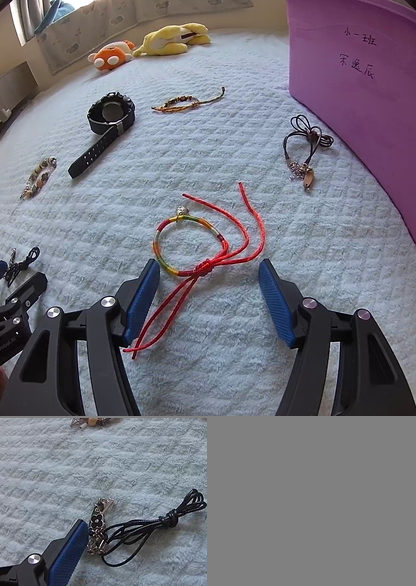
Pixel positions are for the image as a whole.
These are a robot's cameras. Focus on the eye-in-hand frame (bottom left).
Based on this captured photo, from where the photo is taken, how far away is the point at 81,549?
11.1 cm

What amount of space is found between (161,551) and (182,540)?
1.5 cm

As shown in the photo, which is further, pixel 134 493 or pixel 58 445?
pixel 58 445

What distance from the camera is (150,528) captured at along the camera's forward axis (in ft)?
0.366

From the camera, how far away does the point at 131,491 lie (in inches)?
5.12

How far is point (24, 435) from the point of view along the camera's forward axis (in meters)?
0.191

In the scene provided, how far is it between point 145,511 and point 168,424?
85mm

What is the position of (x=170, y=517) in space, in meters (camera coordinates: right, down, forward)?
(0.040, 0.010, 0.107)

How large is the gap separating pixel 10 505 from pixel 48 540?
0.055 metres

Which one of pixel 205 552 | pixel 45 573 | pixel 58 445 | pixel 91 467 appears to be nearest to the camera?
pixel 45 573

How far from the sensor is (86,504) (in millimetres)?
135

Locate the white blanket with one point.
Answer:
[152,458]

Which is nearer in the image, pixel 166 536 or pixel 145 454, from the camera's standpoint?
pixel 166 536

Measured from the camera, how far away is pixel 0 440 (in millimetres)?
201

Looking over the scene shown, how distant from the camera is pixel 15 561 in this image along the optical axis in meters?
0.131

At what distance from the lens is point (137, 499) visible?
0.414ft

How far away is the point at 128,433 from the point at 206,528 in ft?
0.338

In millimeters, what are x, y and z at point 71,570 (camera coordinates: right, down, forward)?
(-19, 38, 96)

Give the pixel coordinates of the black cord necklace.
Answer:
[149, 527]
